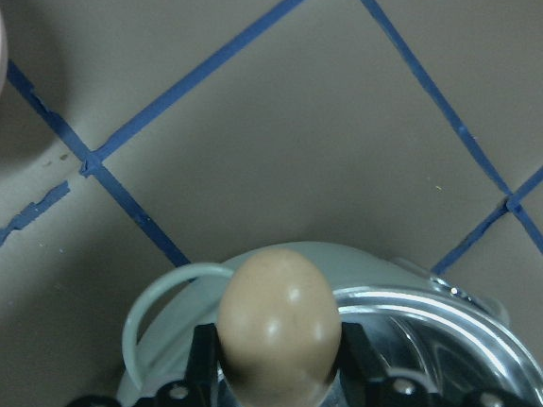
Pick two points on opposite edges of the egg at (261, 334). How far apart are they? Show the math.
Physical size ≈ 4.0 cm
Edge pixels: (218, 334), (340, 334)
Size in pixels = 340 - 218 = 122 px
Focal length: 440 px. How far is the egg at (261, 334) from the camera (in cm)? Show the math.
Depth = focal length × physical size / size in pixels = 440 × 4.0 / 122 = 14.4 cm
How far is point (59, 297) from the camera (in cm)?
29.9
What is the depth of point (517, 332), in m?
0.386
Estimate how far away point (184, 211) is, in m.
0.319
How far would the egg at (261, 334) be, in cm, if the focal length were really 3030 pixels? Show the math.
Depth = focal length × physical size / size in pixels = 3030 × 4.0 / 122 = 99.3 cm
